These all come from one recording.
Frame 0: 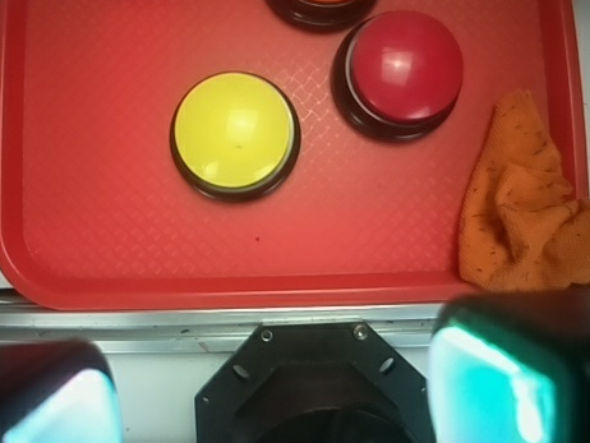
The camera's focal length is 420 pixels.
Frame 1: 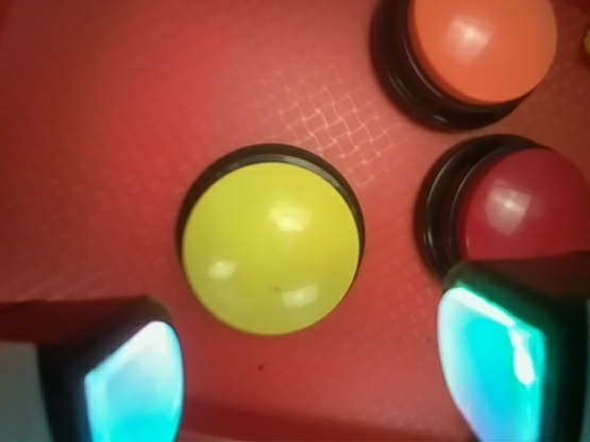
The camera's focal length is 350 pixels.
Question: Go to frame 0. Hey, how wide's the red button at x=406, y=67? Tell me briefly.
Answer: Around 0.072 m, I'd say.

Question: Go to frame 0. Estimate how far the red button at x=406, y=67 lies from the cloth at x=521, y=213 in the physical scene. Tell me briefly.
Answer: Best guess: 0.118 m.

